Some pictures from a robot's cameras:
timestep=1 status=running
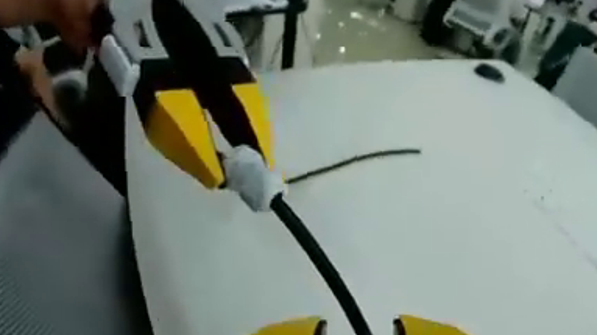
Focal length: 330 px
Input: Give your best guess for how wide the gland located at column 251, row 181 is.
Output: 0.7 in
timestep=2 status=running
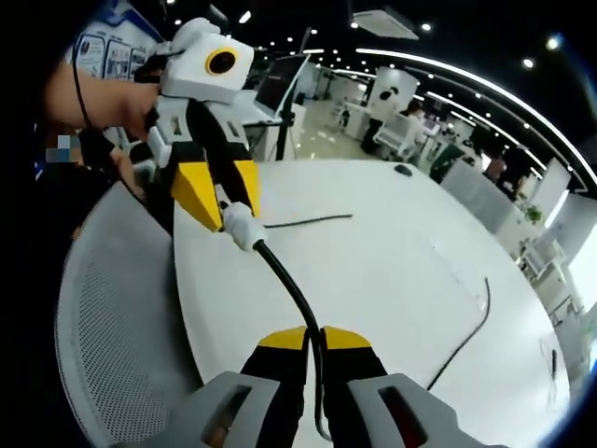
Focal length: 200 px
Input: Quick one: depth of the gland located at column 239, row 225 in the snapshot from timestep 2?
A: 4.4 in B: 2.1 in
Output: A
